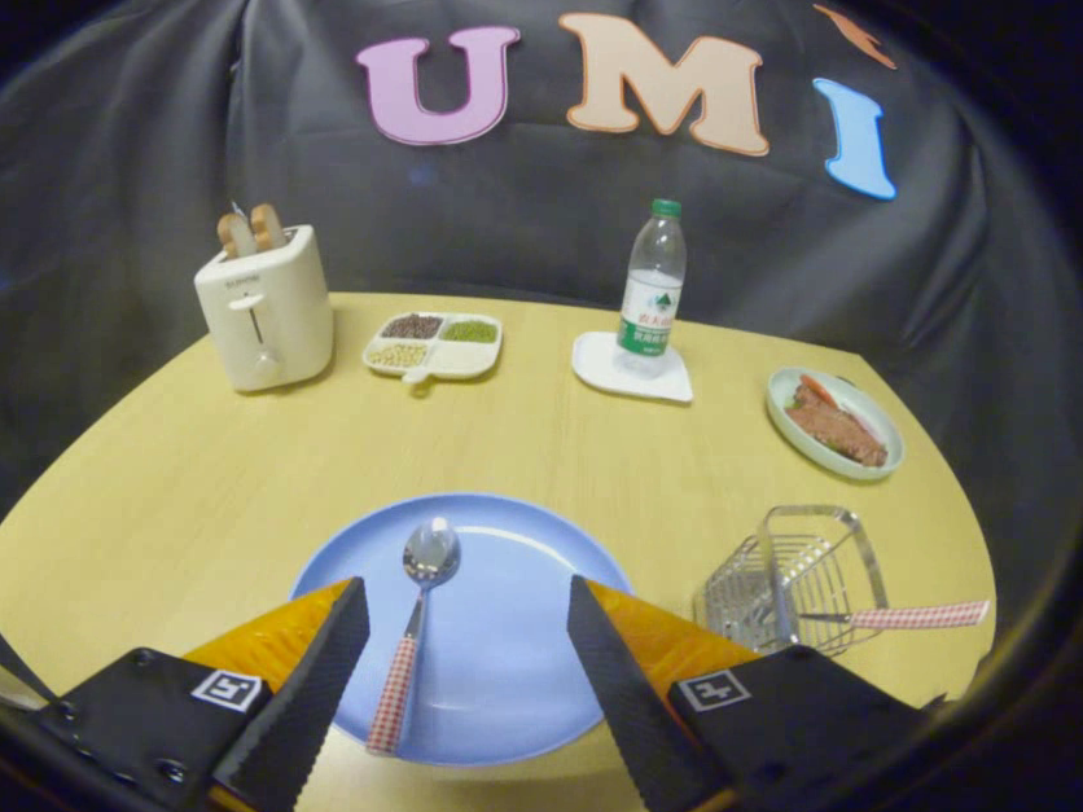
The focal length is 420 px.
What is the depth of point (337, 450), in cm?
37.1
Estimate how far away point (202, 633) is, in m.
0.214
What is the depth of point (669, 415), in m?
0.407
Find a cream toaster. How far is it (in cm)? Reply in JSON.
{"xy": [263, 298], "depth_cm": 37.4}
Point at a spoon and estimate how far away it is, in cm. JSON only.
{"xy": [430, 548], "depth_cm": 27.4}
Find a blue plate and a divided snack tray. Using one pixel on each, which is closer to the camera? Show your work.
Blue plate: pixel (500, 690), depth ≈ 19.7 cm
Divided snack tray: pixel (407, 356), depth ≈ 47.1 cm
Compare the depths: 19.7 < 47.1
Answer: blue plate
